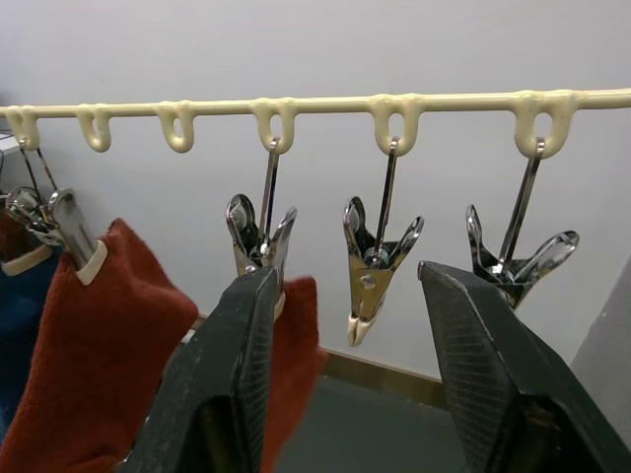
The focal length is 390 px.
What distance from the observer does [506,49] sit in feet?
1.777

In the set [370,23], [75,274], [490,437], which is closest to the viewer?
[490,437]

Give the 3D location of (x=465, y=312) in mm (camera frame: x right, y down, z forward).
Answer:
(30, 16, 76)

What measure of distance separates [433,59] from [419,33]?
42mm

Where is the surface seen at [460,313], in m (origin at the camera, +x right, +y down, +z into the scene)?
(0.029, 0.016, 0.078)

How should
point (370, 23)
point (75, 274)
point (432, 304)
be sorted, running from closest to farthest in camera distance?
point (432, 304) < point (75, 274) < point (370, 23)

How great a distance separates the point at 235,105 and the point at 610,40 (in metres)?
0.562

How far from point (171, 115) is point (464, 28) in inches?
20.01

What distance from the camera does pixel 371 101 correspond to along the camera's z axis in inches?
6.89

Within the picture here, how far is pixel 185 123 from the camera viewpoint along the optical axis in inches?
7.68

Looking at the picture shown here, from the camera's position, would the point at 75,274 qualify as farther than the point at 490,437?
Yes

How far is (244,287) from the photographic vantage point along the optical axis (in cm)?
8.6

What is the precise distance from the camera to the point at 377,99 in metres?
0.174

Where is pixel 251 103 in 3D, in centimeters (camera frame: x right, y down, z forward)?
(-3.1, -6.4, 18.8)

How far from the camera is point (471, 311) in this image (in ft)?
0.242

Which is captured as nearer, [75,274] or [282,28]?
[75,274]

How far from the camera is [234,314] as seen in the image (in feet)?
0.248

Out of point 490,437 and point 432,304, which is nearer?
point 490,437

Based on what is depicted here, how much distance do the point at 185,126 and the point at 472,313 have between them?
17.1 centimetres

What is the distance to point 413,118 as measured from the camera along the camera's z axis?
176 millimetres

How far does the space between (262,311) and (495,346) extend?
0.144 ft

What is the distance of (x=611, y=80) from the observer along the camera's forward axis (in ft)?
1.722

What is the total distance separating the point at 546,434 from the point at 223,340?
0.054 m
